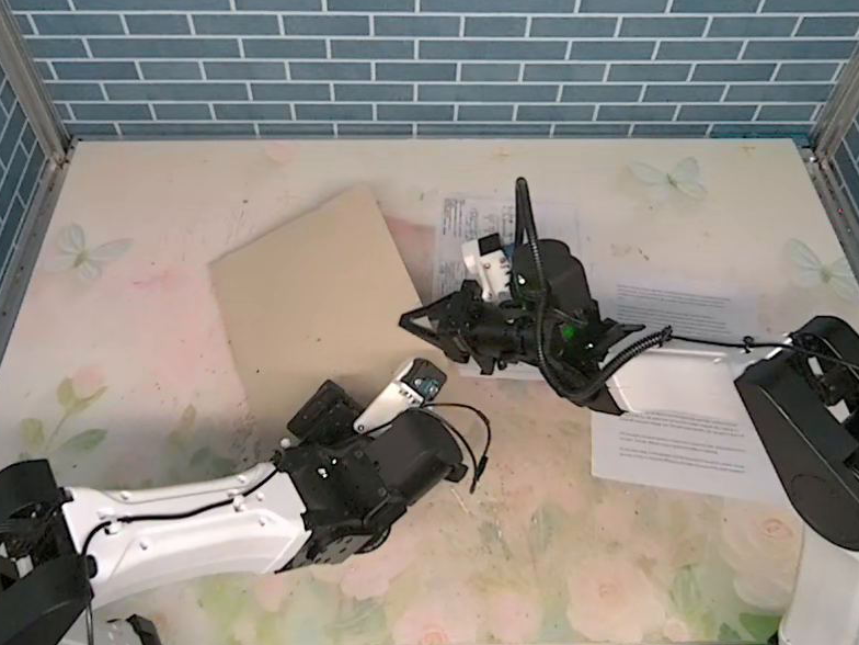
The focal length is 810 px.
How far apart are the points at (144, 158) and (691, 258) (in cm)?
81.9
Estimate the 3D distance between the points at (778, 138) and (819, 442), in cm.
87.0
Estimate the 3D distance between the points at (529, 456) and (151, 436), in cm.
43.6
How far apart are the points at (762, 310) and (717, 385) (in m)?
0.519
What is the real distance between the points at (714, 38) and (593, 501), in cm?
66.0
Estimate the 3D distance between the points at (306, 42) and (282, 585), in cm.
69.7
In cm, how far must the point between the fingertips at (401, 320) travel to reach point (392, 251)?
10.8
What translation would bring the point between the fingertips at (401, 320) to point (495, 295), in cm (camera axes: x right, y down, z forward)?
10.2, -3.2, -3.4
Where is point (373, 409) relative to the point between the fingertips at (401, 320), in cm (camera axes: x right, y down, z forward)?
-2.5, 6.5, -14.1
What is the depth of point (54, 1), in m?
1.095
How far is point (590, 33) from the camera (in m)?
1.134
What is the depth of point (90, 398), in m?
0.965
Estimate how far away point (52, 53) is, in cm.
115.4
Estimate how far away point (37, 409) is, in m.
0.956
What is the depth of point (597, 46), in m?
1.147
